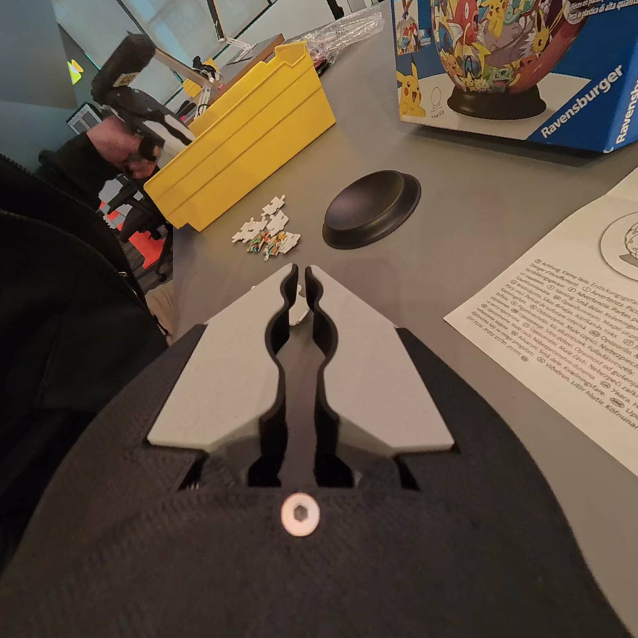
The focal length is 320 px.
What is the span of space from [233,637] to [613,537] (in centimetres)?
12.5

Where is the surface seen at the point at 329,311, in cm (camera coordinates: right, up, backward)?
(0.3, 0.3, -10.2)

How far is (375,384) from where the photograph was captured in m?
0.079

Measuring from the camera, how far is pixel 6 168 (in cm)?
24.6

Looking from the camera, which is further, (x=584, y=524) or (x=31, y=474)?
(x=31, y=474)

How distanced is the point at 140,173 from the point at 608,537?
65.0 centimetres

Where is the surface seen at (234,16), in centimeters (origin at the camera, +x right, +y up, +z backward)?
(-108.1, 384.5, -368.7)

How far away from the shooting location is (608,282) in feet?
0.482

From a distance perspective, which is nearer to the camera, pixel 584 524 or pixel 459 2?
pixel 584 524

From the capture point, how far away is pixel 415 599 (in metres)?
0.045

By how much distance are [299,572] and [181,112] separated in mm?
2581

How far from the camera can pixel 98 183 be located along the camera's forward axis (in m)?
0.487

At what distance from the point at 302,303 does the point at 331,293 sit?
5.33 inches

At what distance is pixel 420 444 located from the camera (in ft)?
0.221

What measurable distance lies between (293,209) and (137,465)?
1.103 ft

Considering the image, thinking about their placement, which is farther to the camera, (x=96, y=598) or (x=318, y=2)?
(x=318, y=2)

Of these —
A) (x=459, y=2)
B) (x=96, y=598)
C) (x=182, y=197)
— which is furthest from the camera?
(x=182, y=197)

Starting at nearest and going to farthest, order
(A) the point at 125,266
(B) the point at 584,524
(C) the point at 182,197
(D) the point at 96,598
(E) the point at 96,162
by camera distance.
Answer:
(D) the point at 96,598 → (B) the point at 584,524 → (A) the point at 125,266 → (C) the point at 182,197 → (E) the point at 96,162

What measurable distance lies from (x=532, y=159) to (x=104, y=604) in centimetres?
27.8

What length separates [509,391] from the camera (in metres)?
0.145

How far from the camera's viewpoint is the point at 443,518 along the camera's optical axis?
0.053 m

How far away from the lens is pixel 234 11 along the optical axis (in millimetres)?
3659

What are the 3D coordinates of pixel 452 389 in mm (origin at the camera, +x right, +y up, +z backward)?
(32, -17, -79)
